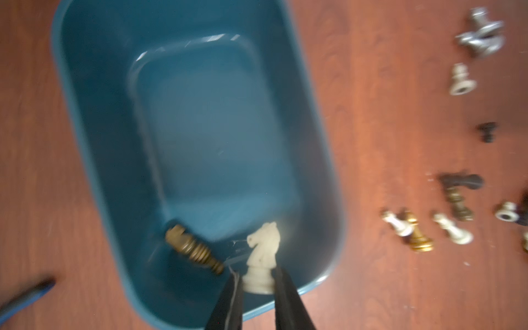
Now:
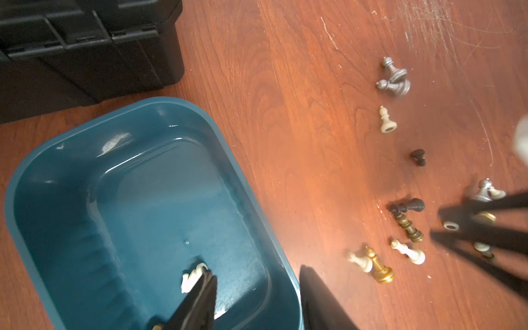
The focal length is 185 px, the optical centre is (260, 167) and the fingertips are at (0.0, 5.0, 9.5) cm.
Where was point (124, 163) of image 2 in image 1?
[169, 50]
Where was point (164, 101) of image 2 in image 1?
out of view
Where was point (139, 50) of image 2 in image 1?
out of view
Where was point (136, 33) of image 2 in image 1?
out of view
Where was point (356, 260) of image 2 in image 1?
[392, 221]
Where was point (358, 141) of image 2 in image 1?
[421, 97]
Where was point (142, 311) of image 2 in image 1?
[163, 208]
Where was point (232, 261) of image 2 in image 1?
[263, 184]
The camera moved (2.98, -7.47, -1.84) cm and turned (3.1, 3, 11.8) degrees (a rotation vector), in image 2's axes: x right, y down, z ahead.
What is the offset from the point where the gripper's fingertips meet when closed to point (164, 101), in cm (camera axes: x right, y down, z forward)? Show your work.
Match in image 1: out of view, so can't triangulate
Depth ≈ 16.2 cm
Right of the camera ≈ -8.5 cm
Down from the camera ≈ -5.5 cm
From the fingertips = (right, down, depth) − fingertips = (-8.5, -5.5, 16.2) − (0.0, 5.0, 9.5) = (-8.5, -10.5, 6.7) cm
Between the fingers? no
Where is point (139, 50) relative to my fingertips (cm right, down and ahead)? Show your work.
Match in image 1: out of view, so can't triangulate
Depth ≈ 15.0 cm
Right of the camera ≈ -9.9 cm
Down from the camera ≈ -9.0 cm
From the fingertips = (right, down, depth) − fingertips = (-9.9, -9.0, 15.0) − (0.0, 5.0, 9.5) = (-9.9, -14.0, 5.5) cm
Between the fingers? no
